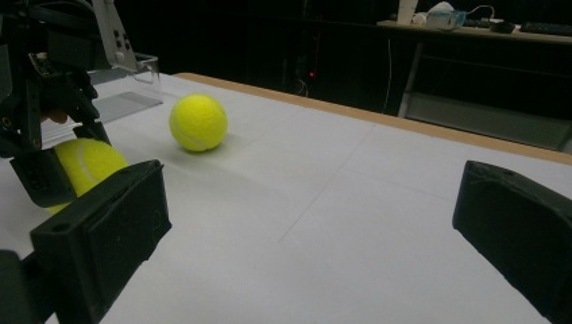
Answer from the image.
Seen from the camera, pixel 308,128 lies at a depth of 416 mm.
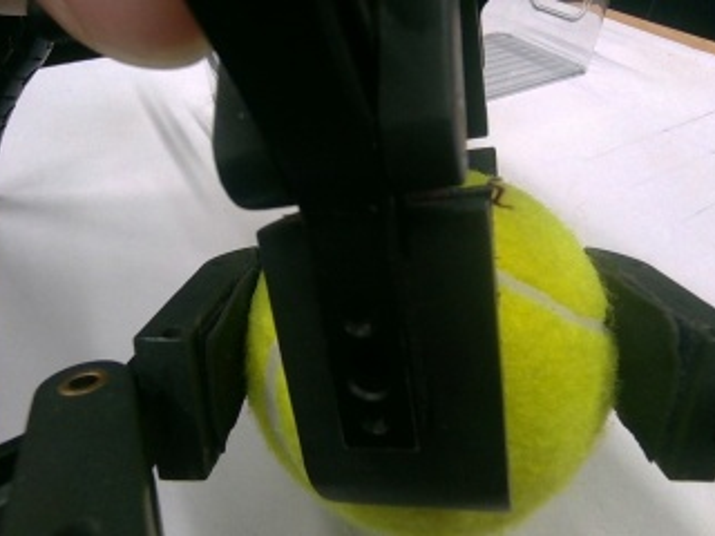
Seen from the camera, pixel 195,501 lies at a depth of 130 mm.
